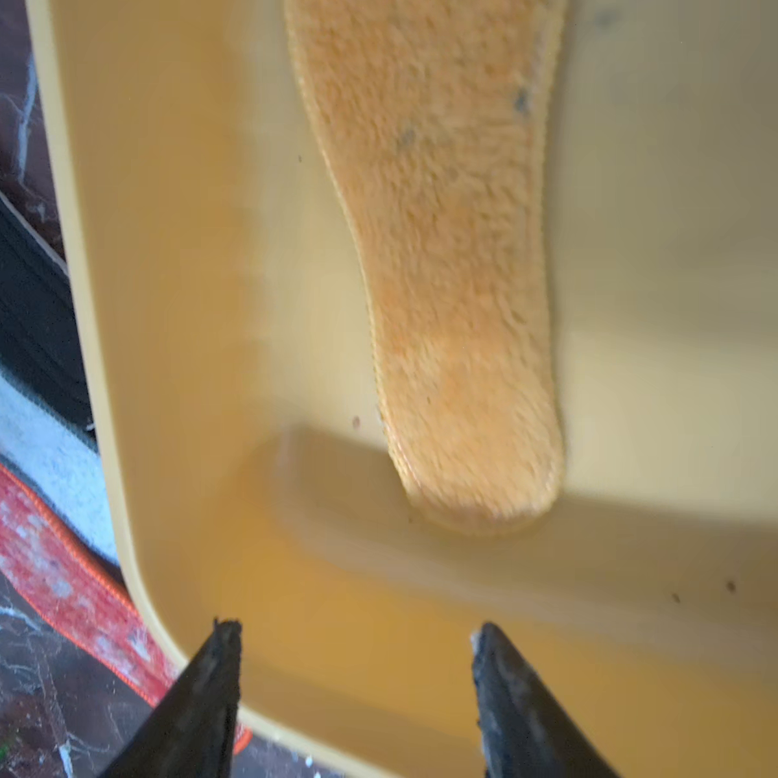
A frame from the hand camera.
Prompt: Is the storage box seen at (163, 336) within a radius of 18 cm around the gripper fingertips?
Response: Yes.

